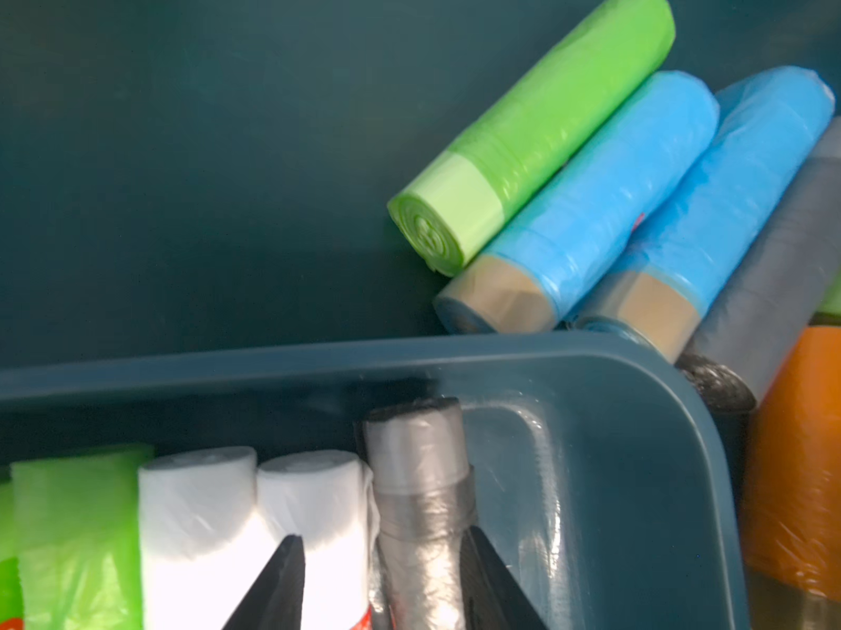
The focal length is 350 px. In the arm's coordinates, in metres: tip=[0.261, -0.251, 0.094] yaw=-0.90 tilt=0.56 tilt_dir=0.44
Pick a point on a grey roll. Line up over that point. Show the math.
Grey roll: at (416, 447)
Spot straight below the gripper: (362, 476)
Gap right in the image ≈ 0.019 m
Gap up in the image ≈ 0.011 m
Image right, in the arm's axes = (cos(yaw), sin(yaw)) = (cos(-0.90), sin(-0.90)) = (0.622, -0.783)
Image up, in the arm's axes = (-sin(yaw), cos(yaw)) = (0.783, 0.622)
Move = gap right * image right + gap up * image up = 0.019 * (0.622, -0.783) + 0.011 * (0.783, 0.622) = (0.020, -0.008) m
Target = tip + move = (0.261, -0.251) + (0.020, -0.008) = (0.281, -0.259) m
Length of the move = sqrt(0.020^2 + (-0.008)^2) = 0.022 m
Lined up to begin with (within 0.02 m)? 0.022 >= 0.02, so no
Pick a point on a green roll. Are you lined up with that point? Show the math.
Green roll: at (500, 160)
Spot straight below the gripper: (362, 476)
Gap right in the image ≈ 0.061 m
Gap up in the image ≈ 0.124 m
Image right, in the arm's axes = (cos(yaw), sin(yaw)) = (cos(-0.90), sin(-0.90)) = (0.622, -0.783)
Image up, in the arm's axes = (-sin(yaw), cos(yaw)) = (0.783, 0.622)
Move = gap right * image right + gap up * image up = 0.061 * (0.622, -0.783) + 0.124 * (0.783, 0.622) = (0.135, 0.029) m
Target = tip + move = (0.261, -0.251) + (0.135, 0.029) = (0.396, -0.222) m
Length of the move = sqrt(0.135^2 + 0.029^2) = 0.138 m
Lined up (within 0.02 m)? 0.138 >= 0.02, so no
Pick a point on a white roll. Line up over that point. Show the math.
White roll: at (209, 543)
Spot straight below the gripper: (362, 476)
Gap right in the image ≈ -0.056 m
Gap up in the image ≈ -0.019 m
Image right, in the arm's axes = (cos(yaw), sin(yaw)) = (cos(-0.90), sin(-0.90)) = (0.622, -0.783)
Image up, in the arm's axes = (-sin(yaw), cos(yaw)) = (0.783, 0.622)
Move = gap right * image right + gap up * image up = -0.056 * (0.622, -0.783) + (-0.019) * (0.783, 0.622) = (-0.050, 0.032) m
Target = tip + move = (0.261, -0.251) + (-0.050, 0.032) = (0.211, -0.219) m
Length of the move = sqrt((-0.050)^2 + 0.032^2) = 0.059 m
Lined up to begin with (within 0.02 m)? 0.059 >= 0.02, so no
